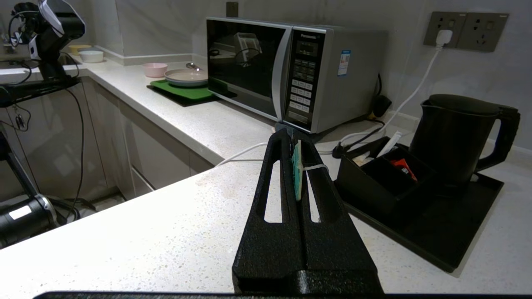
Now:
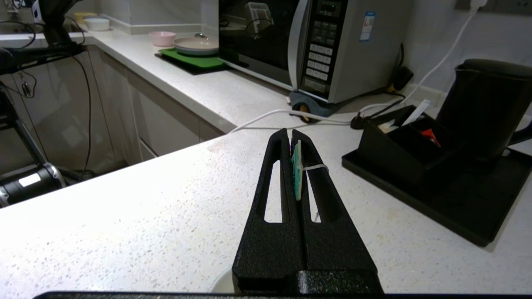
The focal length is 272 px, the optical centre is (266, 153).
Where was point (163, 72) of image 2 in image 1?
[154, 104]
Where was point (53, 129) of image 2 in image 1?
[45, 158]
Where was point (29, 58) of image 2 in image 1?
[24, 92]
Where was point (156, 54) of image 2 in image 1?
[148, 86]
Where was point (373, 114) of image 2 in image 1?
[353, 143]
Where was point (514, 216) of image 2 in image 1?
[481, 240]
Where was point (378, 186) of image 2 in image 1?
[355, 215]
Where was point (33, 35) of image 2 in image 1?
[29, 70]
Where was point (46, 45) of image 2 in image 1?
[41, 78]
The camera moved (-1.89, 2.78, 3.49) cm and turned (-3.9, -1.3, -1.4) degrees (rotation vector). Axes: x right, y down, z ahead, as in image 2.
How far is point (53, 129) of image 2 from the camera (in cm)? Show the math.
Same point in image 1: (45, 158)
Lens distortion: small
Without the rotation = (45, 158) rotated by (3.9, 1.3, 1.4) degrees = (55, 134)
Shift in y = 134 - 129 = 5 px, too small to triangulate
Estimated depth ≈ 137.2 cm
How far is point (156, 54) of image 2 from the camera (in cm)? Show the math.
Same point in image 1: (148, 86)
Lens distortion: small
Without the rotation = (148, 86) rotated by (3.9, 1.3, 1.4) degrees = (155, 64)
Shift in y = 64 - 54 = 10 px
Pixels from centre = 64 - 153 = -89 px
Depth = (focal length · move down - pixels from centre · move ahead) / shift = (272 · 2.78 - (-89) · 3.49) / 10 = (756.16 - (-310.61)) / 10 = 1066.77 / 10 = 106.7 cm
